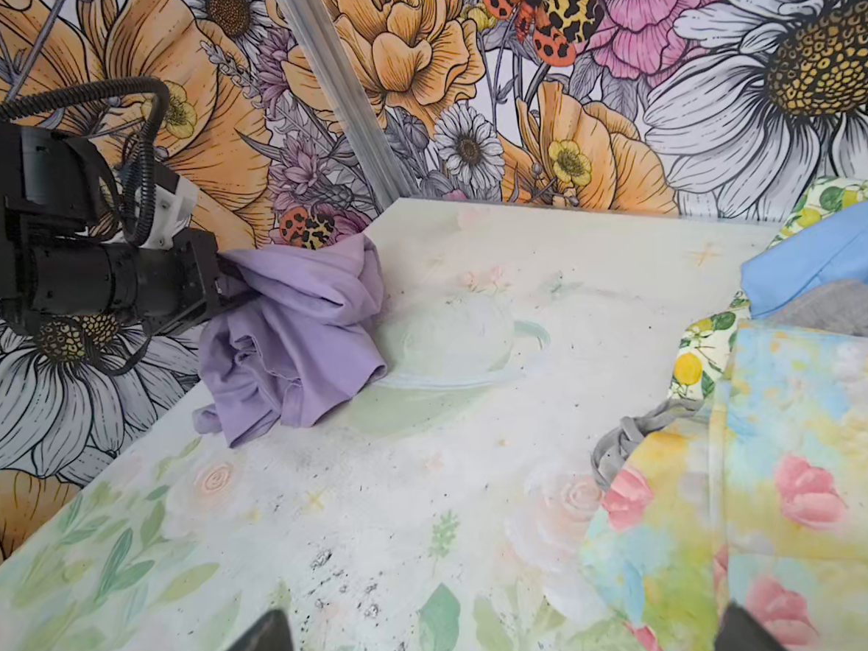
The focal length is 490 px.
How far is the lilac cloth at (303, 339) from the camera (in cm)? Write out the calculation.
Physical size ~ 16.9 cm
Edges: (198, 353), (367, 331)
Size in the image = sqrt((367 - 198)**2 + (353 - 331)**2) = 170 px
Distance = focal length * physical size / size in the image = 490 * 16.9 / 170 = 48.7 cm
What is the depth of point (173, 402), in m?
0.677
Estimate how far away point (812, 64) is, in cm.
40.8
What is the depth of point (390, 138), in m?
0.798
